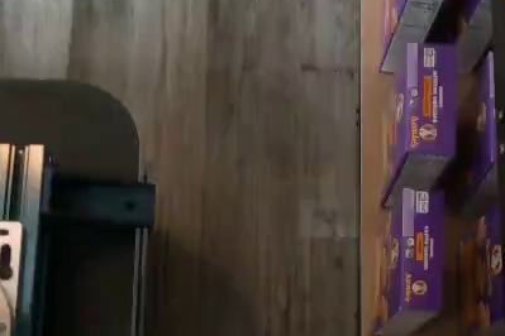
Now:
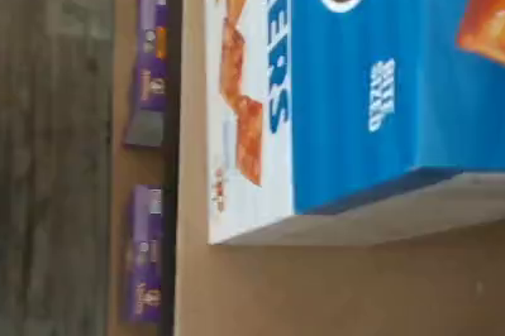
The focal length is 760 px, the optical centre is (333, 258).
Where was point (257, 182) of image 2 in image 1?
out of view
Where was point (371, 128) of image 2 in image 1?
out of view
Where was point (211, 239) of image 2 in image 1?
out of view
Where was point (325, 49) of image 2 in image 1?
out of view
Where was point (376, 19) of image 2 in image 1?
out of view
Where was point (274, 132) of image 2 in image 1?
out of view
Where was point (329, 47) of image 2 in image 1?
out of view
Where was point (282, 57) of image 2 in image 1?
out of view
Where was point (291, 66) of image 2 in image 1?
out of view
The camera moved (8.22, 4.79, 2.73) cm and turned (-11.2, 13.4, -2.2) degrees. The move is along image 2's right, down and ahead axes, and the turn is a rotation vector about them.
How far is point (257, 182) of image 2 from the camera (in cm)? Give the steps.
Same point in image 1: out of view, so can't triangulate
Estimated depth ≈ 24.3 cm
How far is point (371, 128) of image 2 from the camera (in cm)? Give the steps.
Same point in image 1: out of view, so can't triangulate
Estimated depth ≈ 15.3 cm
